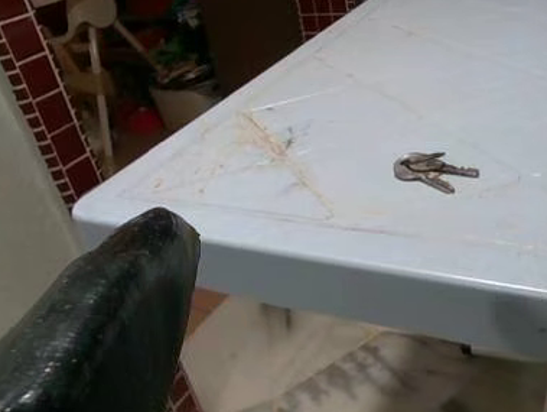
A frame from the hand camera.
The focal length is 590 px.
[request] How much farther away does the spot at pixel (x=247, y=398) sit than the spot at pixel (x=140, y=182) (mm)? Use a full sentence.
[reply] Measured from the camera, the spot at pixel (x=247, y=398) sits behind the spot at pixel (x=140, y=182) by 712 millimetres.
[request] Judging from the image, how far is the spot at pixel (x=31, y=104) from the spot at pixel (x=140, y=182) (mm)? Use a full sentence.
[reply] The real-world distance between the spot at pixel (x=31, y=104) and the spot at pixel (x=140, y=182) is approximately 440 millimetres.
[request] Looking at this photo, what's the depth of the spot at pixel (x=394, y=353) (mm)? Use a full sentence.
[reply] The spot at pixel (x=394, y=353) is at a depth of 1145 millimetres.
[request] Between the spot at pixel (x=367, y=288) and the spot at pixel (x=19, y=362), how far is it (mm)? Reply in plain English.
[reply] Straight-line distance, the spot at pixel (x=19, y=362) to the spot at pixel (x=367, y=288): 248 millimetres.
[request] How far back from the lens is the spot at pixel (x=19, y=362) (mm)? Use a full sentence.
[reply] The depth of the spot at pixel (x=19, y=362) is 62 millimetres.
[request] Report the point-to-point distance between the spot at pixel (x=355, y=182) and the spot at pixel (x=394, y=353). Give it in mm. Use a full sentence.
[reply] The actual distance between the spot at pixel (x=355, y=182) and the spot at pixel (x=394, y=353) is close to 856 millimetres.
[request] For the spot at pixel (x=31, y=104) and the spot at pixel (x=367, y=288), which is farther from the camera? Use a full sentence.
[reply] Given the spot at pixel (x=31, y=104) and the spot at pixel (x=367, y=288), the farther one from the lens is the spot at pixel (x=31, y=104).
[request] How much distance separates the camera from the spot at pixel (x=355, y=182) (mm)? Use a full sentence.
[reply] The spot at pixel (x=355, y=182) sits 369 millimetres from the camera.
